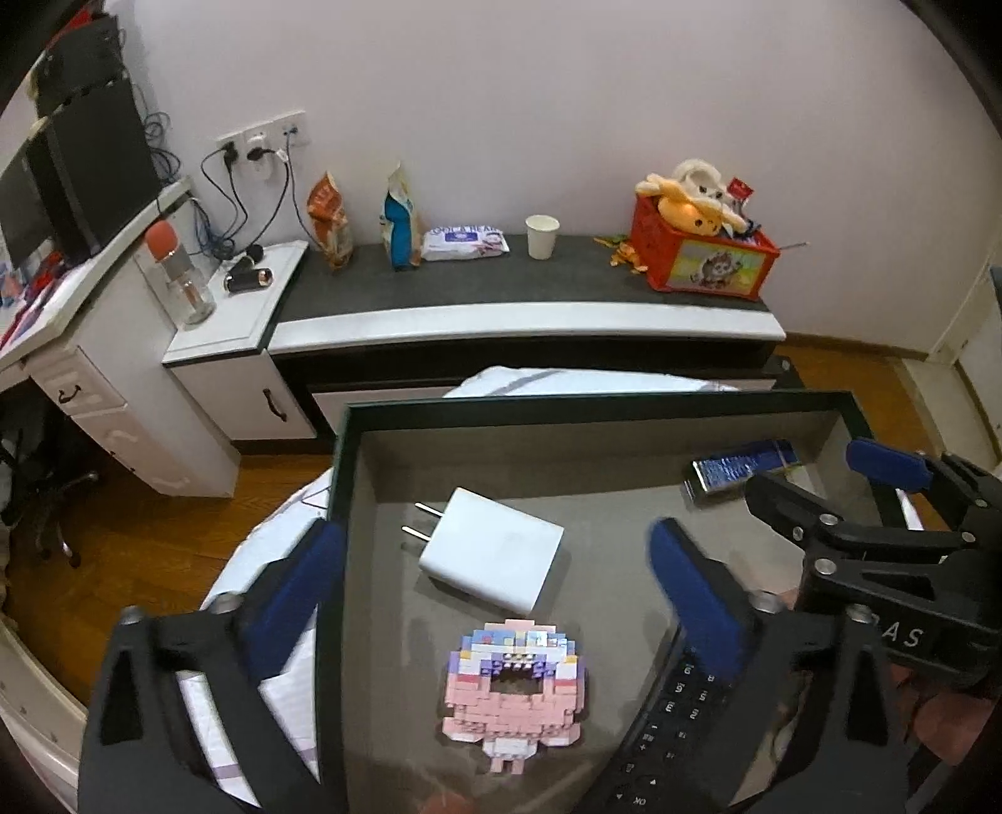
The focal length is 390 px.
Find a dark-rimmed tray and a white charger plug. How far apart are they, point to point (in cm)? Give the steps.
Dark-rimmed tray: at (595, 401), depth ≈ 15.6 cm
White charger plug: at (495, 556), depth ≈ 14.6 cm
Difference across the image ≈ 7.5 cm
Depth difference = 15.6 − 14.6 = 1.0 cm
Distance = √(difference across the image² + depth difference²) = √(7.5² + 1.0²) = 7.6 cm
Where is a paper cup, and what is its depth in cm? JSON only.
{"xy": [542, 236], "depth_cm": 78.8}
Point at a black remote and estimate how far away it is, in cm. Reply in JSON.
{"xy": [671, 720], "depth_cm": 10.7}
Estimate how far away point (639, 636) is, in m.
0.145
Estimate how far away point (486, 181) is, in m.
0.796
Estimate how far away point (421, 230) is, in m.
0.834
